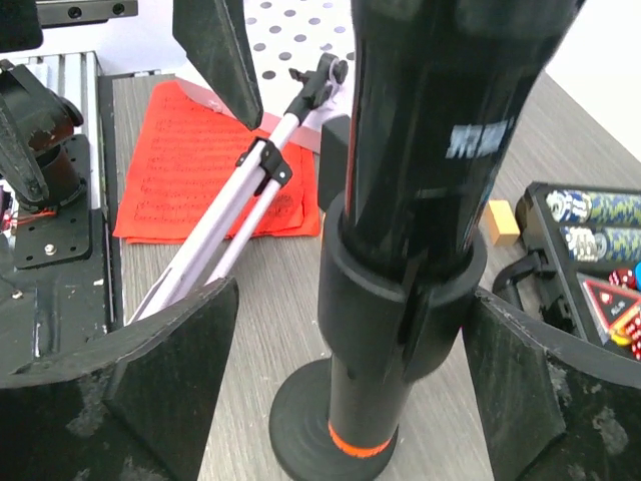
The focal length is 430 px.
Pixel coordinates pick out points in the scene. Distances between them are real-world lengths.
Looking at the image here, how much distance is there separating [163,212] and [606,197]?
0.495 meters

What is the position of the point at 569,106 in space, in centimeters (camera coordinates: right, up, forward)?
(40.6, 21.8, 67.2)

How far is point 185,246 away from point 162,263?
8.1 cm

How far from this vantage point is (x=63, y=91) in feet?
2.112

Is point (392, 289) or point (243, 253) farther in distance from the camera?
point (243, 253)

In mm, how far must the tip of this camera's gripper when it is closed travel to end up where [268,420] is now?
268

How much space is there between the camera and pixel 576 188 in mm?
469

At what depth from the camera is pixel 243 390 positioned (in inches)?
15.37

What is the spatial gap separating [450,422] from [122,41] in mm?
726

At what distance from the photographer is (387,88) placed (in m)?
0.081

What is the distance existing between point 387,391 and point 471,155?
0.091 metres

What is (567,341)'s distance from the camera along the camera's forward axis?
8.8 centimetres

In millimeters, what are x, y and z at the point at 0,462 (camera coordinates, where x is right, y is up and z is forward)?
(-41, -29, 59)

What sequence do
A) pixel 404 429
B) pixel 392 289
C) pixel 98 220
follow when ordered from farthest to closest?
pixel 98 220
pixel 404 429
pixel 392 289

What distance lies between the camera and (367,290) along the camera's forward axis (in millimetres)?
111

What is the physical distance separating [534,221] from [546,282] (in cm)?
7.1

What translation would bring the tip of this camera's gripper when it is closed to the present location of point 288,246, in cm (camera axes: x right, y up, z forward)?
(-4.3, 1.1, 33.9)

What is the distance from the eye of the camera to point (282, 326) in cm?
42.9

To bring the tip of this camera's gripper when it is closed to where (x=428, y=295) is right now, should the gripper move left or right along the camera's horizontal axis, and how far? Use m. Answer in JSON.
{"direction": "right", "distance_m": 0.019}

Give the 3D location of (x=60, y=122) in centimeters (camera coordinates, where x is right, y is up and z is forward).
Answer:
(-24.7, 11.2, 43.1)

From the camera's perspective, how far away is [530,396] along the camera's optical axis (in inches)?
3.46

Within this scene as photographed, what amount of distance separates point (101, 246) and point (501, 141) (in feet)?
1.575

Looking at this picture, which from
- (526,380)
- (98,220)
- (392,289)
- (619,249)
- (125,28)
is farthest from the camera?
(125,28)

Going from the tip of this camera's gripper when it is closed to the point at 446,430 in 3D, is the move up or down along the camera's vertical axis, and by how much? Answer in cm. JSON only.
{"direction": "down", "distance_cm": 14.9}

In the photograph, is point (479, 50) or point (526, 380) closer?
point (479, 50)

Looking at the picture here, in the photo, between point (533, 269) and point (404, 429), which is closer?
point (404, 429)

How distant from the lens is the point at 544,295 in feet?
1.370
